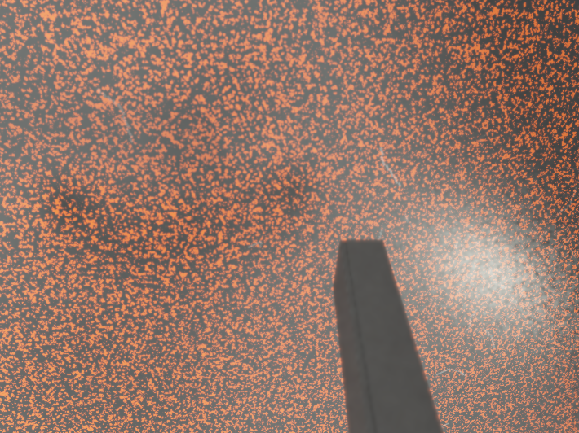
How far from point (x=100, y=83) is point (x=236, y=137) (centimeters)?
Roughly 4.2 cm

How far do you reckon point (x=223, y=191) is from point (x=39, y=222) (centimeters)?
Roughly 5.9 cm

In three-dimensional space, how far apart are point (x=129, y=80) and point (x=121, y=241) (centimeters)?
Roughly 5.1 cm

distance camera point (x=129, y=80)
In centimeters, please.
Roughly 11.0 cm

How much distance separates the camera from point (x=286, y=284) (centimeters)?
Roughly 13.8 cm

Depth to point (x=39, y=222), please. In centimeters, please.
Roughly 11.8 cm

